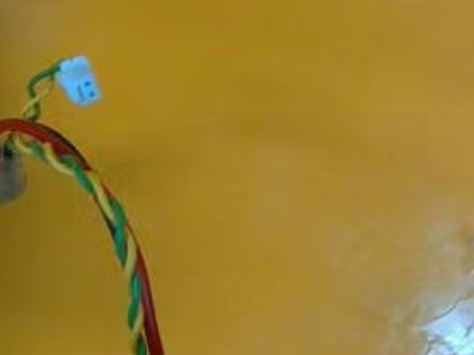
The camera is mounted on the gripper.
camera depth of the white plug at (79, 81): 17 centimeters
